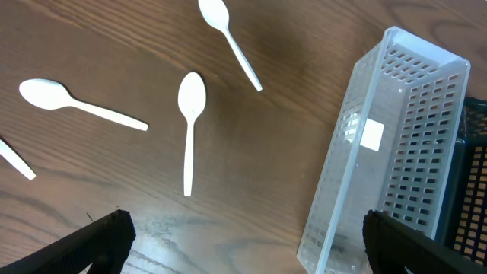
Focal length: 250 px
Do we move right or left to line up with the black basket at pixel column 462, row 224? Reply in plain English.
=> Horizontally, the black basket at pixel column 462, row 224 is offset from the gripper to the right.
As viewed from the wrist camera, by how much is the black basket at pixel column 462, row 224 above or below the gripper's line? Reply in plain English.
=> In the gripper frame, the vertical correction needed to align with the black basket at pixel column 462, row 224 is 20.9 cm down.
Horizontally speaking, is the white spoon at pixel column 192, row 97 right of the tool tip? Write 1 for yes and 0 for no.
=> 0
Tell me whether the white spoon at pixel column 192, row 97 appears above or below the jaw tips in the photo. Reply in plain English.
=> The white spoon at pixel column 192, row 97 appears above the jaw tips in the photo.
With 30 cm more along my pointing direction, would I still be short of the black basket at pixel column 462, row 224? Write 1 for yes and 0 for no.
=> 0
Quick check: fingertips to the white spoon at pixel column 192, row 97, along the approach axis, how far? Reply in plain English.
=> The forward offset of the white spoon at pixel column 192, row 97 from the gripper's fingertips along the gripper's axis is 26.3 cm.
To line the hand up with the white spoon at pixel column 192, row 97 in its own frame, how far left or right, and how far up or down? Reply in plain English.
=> The alignment correction needed for the white spoon at pixel column 192, row 97 in the gripper's own frame is 7.4 cm left and 3.0 cm down.
